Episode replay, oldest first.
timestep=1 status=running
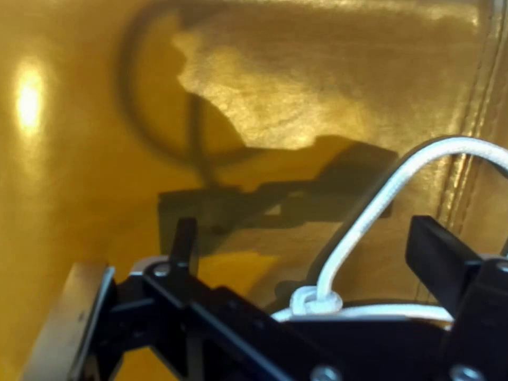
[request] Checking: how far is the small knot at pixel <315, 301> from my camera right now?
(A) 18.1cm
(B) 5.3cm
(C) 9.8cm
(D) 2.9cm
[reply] A
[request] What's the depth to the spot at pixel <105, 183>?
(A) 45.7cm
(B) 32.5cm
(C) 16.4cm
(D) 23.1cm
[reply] C
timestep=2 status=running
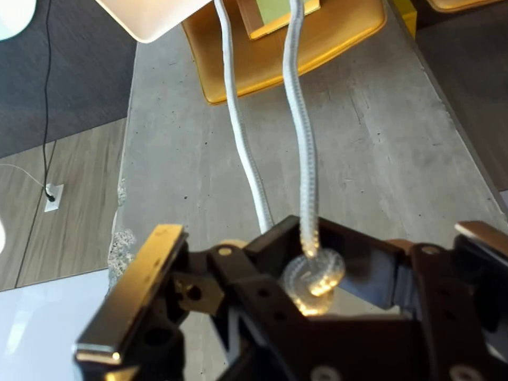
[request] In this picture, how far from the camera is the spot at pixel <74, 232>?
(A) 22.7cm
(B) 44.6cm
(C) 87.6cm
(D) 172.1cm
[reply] D
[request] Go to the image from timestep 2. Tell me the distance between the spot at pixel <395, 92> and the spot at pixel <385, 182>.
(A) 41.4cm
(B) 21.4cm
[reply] B
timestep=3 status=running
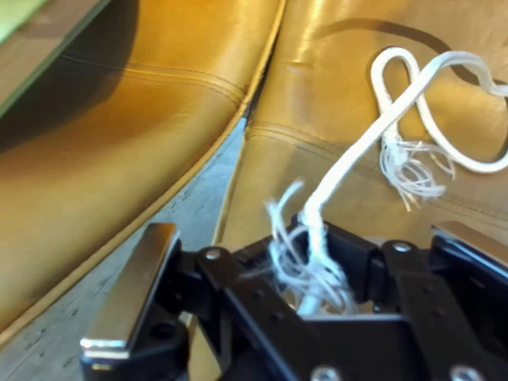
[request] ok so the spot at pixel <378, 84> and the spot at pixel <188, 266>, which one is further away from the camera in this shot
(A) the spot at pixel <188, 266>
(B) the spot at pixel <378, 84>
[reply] B
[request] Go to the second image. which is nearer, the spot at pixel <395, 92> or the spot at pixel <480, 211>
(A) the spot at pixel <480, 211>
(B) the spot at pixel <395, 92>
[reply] A
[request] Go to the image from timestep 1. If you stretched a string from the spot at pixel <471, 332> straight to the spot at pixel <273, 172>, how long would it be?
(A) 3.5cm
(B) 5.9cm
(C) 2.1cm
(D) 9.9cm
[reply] D
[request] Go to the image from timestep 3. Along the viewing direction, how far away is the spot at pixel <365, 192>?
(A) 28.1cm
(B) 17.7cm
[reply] A
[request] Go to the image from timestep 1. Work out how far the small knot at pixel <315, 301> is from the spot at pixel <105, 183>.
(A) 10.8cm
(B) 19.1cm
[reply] A
